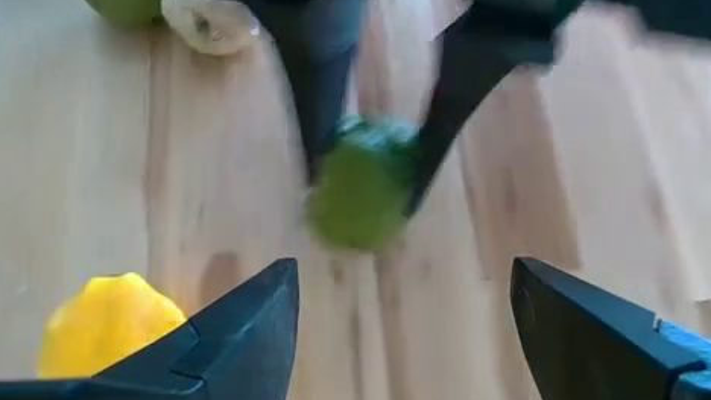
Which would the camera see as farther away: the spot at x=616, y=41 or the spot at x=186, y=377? the spot at x=616, y=41
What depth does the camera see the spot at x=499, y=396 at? 19.2 cm
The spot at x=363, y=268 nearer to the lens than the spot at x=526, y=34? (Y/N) N
